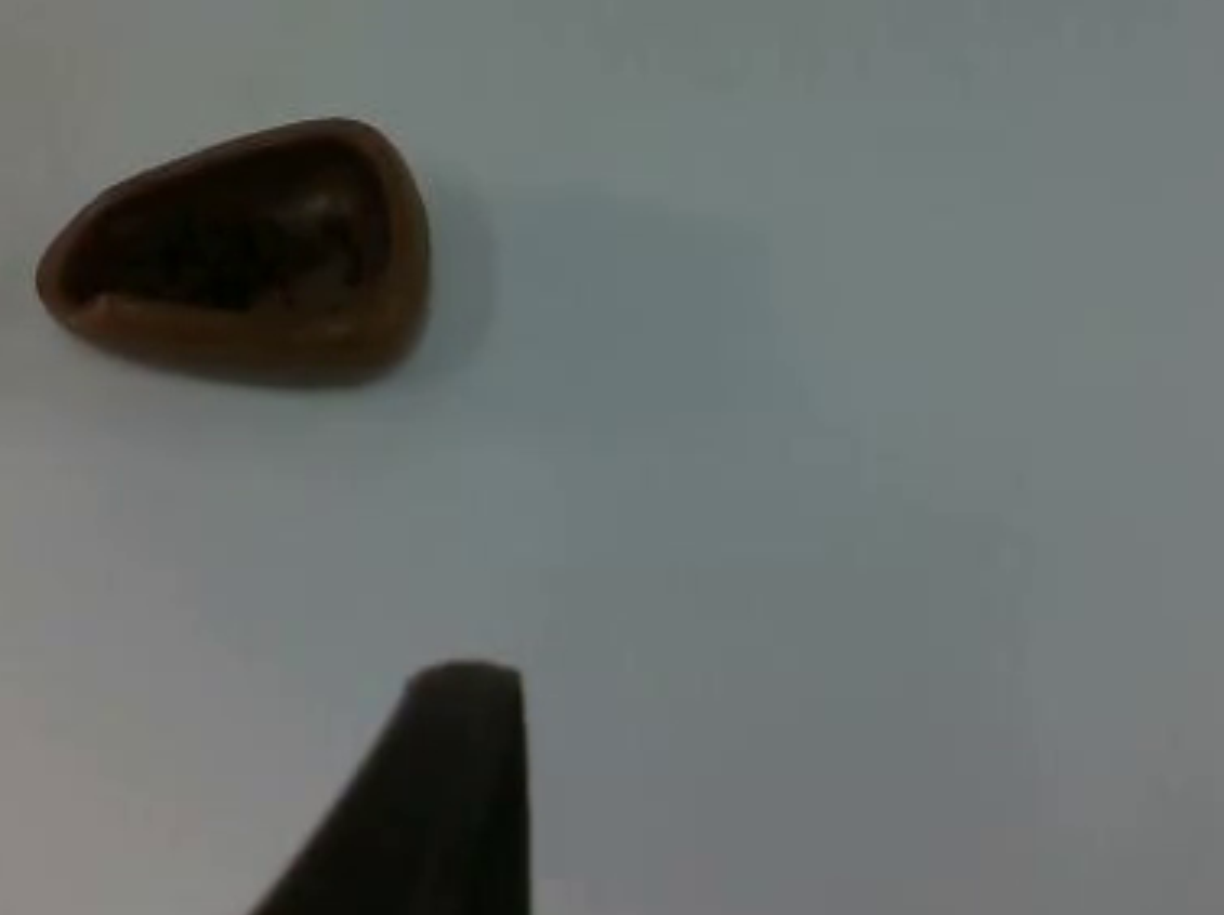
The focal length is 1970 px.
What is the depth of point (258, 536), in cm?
45.4
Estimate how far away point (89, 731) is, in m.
0.422
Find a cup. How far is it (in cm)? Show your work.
Pixel: (245, 257)
Edges: (47, 253), (430, 253)
Size in the image = 430 - 47 = 383 px
Real size ≈ 9.3 cm
Distance = focal length * real size / size in the image = 1970 * 9.3 / 383 = 47.8 cm
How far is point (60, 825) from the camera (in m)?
0.408
